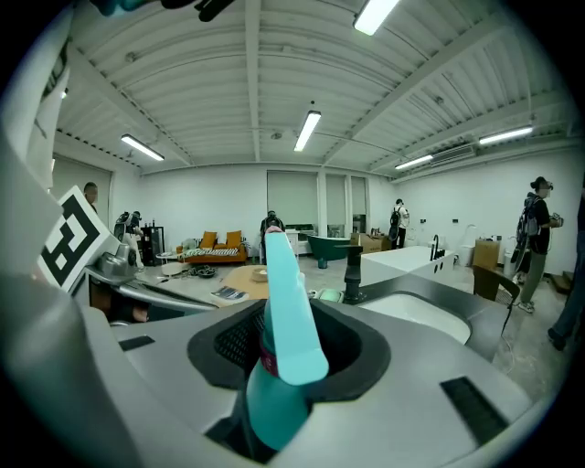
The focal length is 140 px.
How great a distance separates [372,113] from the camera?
5.424 ft

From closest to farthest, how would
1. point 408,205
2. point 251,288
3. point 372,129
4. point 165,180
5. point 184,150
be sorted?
point 251,288 < point 372,129 < point 184,150 < point 165,180 < point 408,205

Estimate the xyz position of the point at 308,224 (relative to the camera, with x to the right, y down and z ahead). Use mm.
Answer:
(547, -216, 4085)

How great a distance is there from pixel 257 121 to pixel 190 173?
8.633ft

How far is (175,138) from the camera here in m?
2.028

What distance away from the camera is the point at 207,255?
9.251ft

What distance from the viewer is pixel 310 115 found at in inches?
63.01

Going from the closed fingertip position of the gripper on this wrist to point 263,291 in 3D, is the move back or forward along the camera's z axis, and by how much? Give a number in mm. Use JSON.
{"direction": "forward", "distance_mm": 961}

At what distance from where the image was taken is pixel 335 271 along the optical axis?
2627 millimetres

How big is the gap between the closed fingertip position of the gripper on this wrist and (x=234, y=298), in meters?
0.964

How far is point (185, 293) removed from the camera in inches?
65.01

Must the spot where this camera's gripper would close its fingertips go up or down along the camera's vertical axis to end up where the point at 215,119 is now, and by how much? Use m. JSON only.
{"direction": "up", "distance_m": 2.007}

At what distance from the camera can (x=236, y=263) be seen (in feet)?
10.182

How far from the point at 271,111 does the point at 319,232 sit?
10.604 feet

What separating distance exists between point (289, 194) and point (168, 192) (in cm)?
351.0

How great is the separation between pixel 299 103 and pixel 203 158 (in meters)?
2.895

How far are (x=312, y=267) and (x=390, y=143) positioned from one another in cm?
351.5

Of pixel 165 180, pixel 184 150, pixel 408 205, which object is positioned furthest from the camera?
pixel 408 205

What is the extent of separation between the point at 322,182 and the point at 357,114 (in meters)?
2.252

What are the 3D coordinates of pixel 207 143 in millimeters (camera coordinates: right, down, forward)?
(-1862, -1986, 2494)

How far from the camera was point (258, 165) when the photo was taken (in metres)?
3.583

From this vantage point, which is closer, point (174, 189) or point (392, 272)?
point (392, 272)

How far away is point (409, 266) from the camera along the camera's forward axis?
1.090 meters

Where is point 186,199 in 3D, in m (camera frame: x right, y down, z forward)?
(-2.815, -0.870, 3.193)

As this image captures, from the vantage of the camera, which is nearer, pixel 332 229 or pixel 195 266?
pixel 195 266

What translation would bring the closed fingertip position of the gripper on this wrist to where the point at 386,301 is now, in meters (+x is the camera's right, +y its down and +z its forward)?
(0.334, 0.184, 0.278)

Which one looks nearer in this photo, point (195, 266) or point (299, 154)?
point (195, 266)
